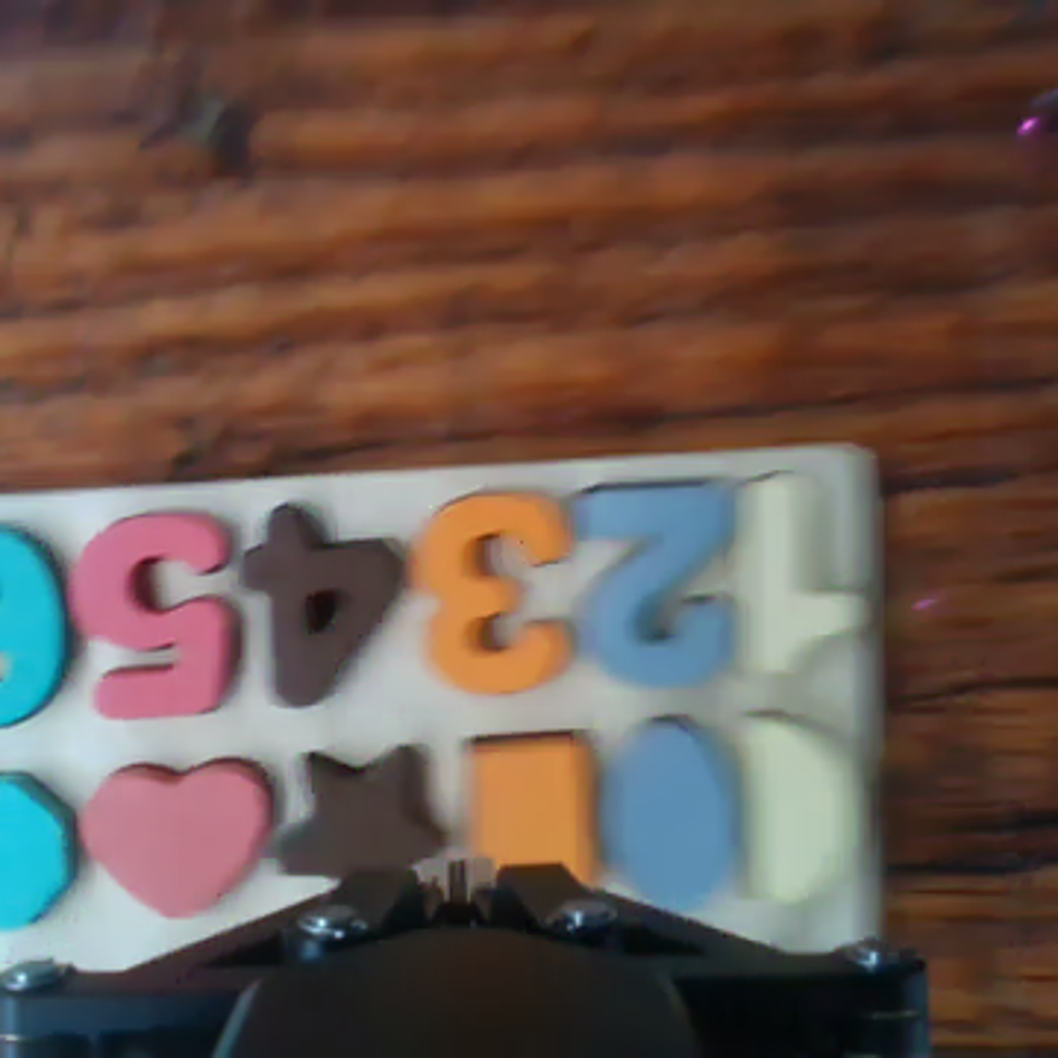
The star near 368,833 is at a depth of 375 millimeters.
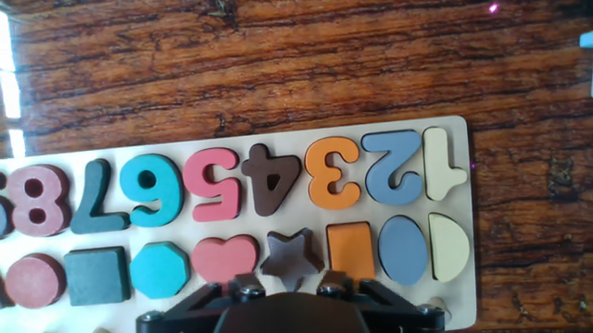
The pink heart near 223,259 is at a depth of 260 millimeters.
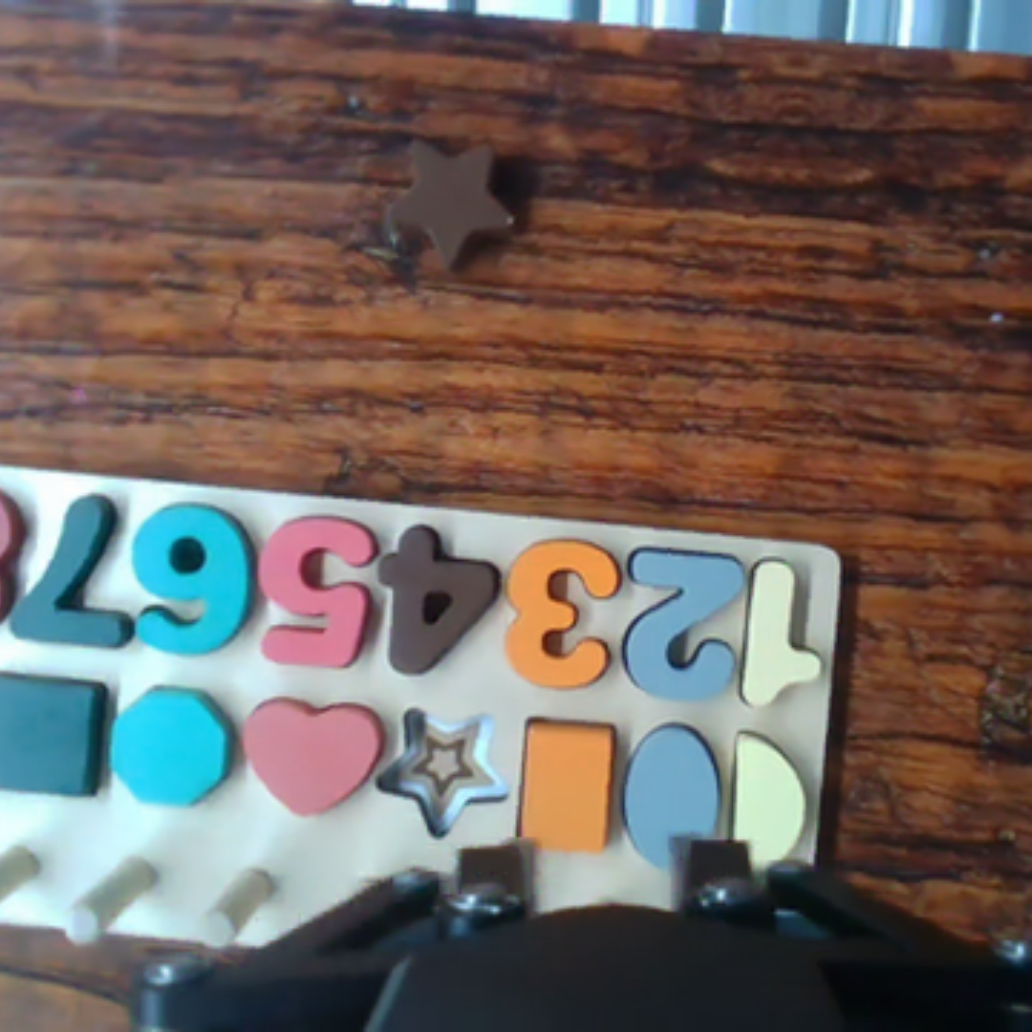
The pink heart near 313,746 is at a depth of 411 millimeters.
